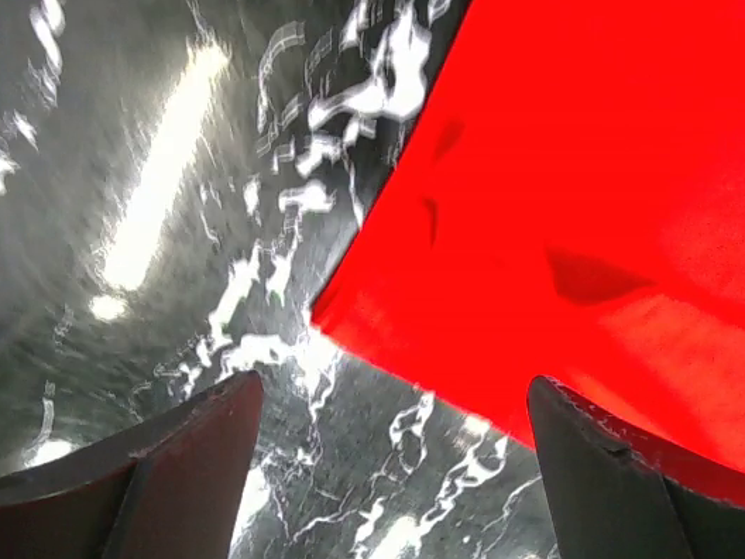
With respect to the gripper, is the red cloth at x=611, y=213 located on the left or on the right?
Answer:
Right
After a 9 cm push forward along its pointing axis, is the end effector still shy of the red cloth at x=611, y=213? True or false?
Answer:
True
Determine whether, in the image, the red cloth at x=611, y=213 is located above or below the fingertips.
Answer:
Above
